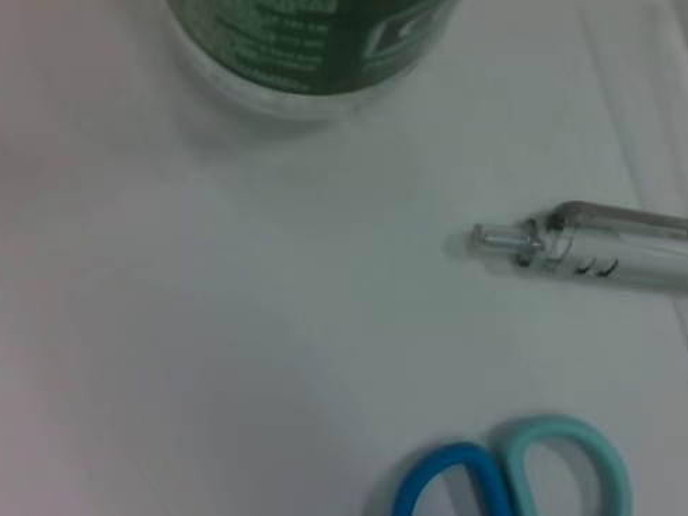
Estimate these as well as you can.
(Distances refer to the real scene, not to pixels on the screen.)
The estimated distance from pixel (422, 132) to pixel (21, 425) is 4.1 inches.
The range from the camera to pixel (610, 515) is 7.4 inches.
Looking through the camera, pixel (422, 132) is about 7.5 inches away.
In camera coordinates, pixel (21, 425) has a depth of 6.9 inches.
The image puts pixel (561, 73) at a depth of 7.7 inches.
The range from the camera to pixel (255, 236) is 7.2 inches.
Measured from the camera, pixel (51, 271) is 7.0 inches away.
